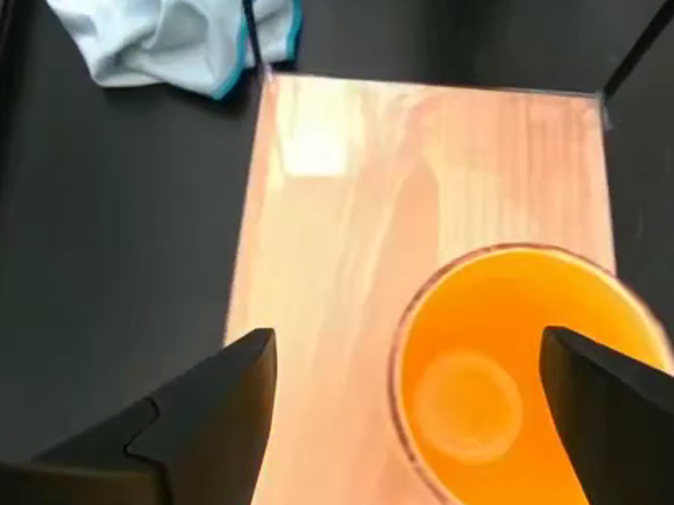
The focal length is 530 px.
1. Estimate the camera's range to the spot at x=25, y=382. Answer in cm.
The depth is 30.5 cm.
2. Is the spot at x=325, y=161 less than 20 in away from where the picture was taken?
yep
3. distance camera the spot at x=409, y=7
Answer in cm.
It's roughly 39.0 cm from the lens.
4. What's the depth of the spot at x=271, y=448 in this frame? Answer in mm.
249 mm.
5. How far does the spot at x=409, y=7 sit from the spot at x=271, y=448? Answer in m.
It comes to 0.318 m.
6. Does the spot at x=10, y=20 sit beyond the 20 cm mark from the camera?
yep
